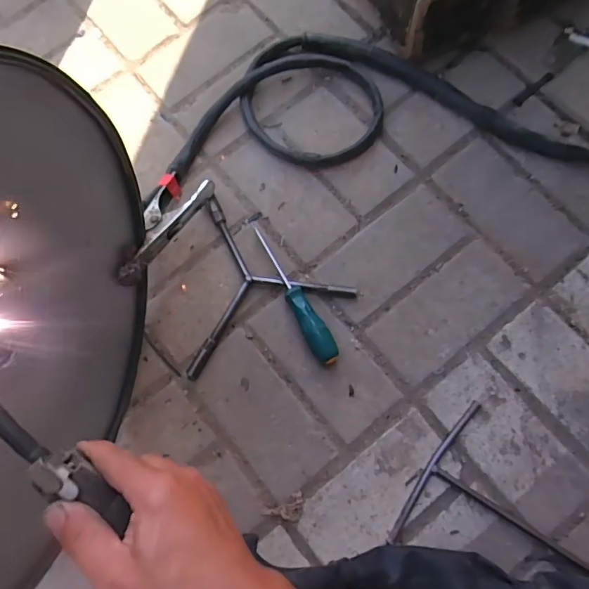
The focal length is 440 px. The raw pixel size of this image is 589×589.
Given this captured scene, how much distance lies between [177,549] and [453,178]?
20.23 inches

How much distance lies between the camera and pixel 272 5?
639mm

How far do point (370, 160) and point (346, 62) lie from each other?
0.134m

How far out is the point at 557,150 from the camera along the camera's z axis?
53.2cm

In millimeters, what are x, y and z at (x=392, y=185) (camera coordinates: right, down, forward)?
(126, -140, 568)

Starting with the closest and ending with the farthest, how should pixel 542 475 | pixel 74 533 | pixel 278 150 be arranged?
pixel 74 533
pixel 542 475
pixel 278 150

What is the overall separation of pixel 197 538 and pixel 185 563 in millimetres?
13

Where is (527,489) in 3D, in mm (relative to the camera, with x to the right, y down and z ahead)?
(250, 209, 473)

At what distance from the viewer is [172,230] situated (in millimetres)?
519

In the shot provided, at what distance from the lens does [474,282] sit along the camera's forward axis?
0.530 meters

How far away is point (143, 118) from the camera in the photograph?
1.996ft

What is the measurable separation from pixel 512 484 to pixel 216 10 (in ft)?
2.402

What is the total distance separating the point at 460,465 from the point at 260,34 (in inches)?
24.55

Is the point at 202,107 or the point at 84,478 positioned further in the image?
the point at 202,107

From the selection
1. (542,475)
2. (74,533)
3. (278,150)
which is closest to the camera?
(74,533)

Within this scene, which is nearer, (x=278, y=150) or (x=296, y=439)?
(x=296, y=439)

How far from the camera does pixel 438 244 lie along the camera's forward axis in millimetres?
543

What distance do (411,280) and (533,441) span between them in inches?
8.75

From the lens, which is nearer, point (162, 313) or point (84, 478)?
point (84, 478)

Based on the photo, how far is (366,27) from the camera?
2.029ft

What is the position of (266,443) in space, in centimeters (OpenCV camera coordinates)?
(-3.3, 17.1, 50.7)

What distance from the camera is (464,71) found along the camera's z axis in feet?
1.929

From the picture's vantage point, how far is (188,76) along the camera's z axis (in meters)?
0.622
